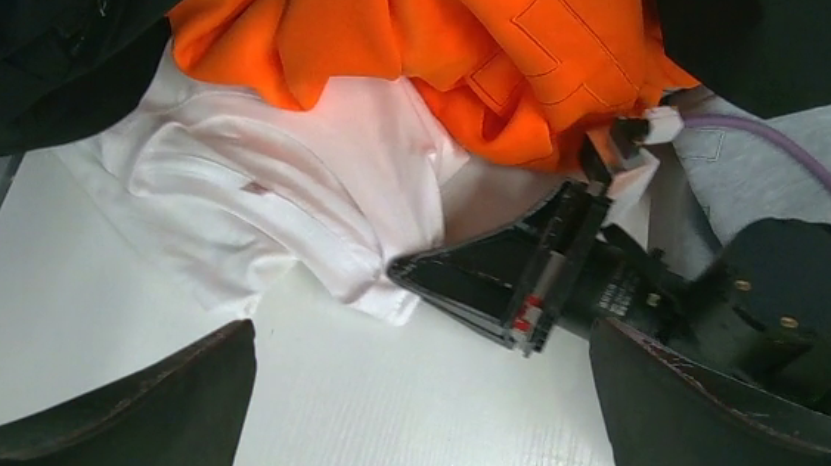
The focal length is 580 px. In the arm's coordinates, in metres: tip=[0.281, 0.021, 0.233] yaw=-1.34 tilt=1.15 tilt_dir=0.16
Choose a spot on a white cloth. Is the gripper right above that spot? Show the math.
White cloth: pixel (232, 188)
Where the gripper would land: (372, 382)
Error right in the picture: about -0.085 m
Error up in the picture: about 0.107 m
Picture right, in the arm's axes = (cos(yaw), sin(yaw)) = (cos(-1.34), sin(-1.34)) = (0.229, -0.973)
Picture up, in the arm's axes = (-sin(yaw), cos(yaw)) = (0.973, 0.229)
Move = error right * picture right + error up * picture up = -0.085 * (0.229, -0.973) + 0.107 * (0.973, 0.229) = (0.085, 0.107) m
Goal = tip + move = (0.281, 0.021) + (0.085, 0.107) = (0.366, 0.128) m
Distance to move = sqrt(0.085^2 + 0.107^2) = 0.137 m
Lined up (within 0.02 m)? 0.137 >= 0.02, so no
